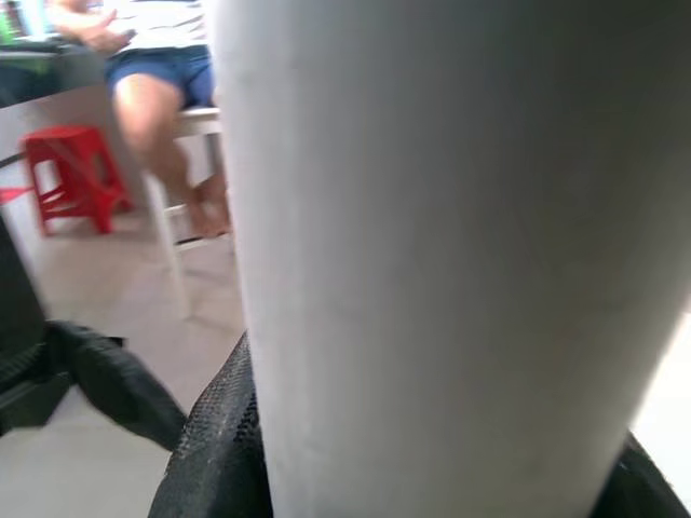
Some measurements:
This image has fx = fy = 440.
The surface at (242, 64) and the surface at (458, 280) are four centimetres apart.
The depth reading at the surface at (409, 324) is six centimetres.
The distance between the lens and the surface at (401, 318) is six centimetres.
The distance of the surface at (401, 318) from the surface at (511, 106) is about three centimetres.
